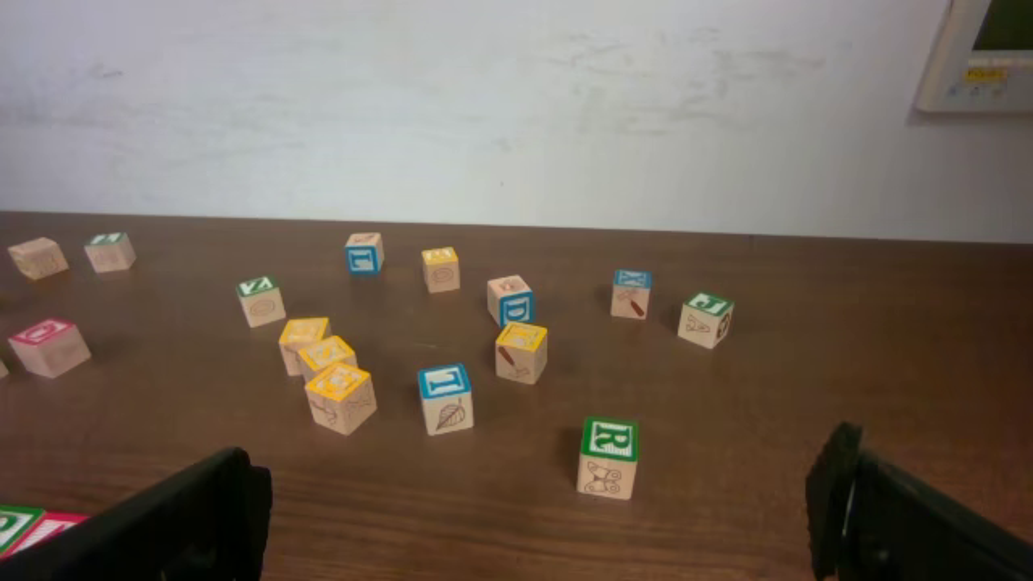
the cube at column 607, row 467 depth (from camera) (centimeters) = 28
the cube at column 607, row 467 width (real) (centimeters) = 3
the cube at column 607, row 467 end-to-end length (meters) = 0.04
